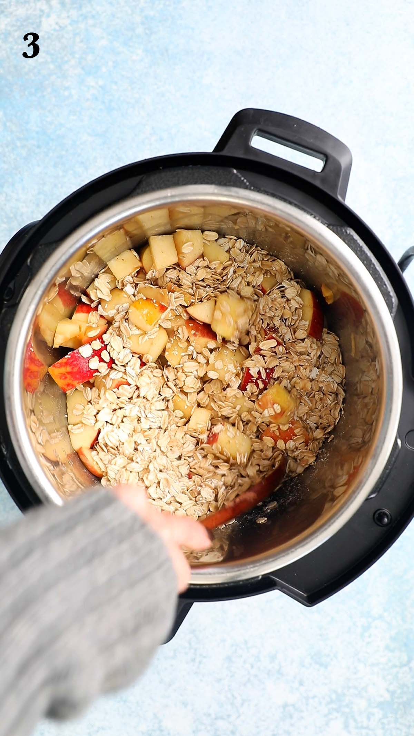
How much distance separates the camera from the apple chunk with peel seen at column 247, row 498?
0.583 meters or so.
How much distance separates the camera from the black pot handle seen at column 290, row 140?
0.491 meters or so.
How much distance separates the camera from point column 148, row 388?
0.578 meters or so.
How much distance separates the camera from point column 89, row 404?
0.574 meters or so.
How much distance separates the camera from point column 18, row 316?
0.487 meters or so.
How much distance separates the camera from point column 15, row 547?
0.357 meters or so.
